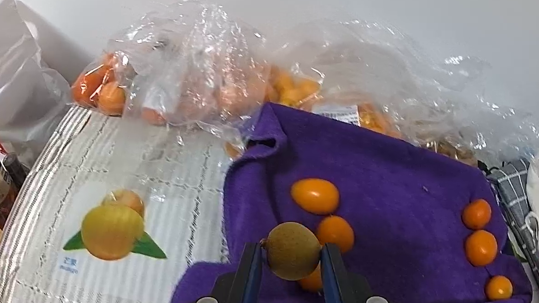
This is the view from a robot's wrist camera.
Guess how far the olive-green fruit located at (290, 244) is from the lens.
Roughly 116 millimeters.
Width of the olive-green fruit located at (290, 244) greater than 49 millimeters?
No.
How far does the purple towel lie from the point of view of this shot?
Roughly 306 millimeters.
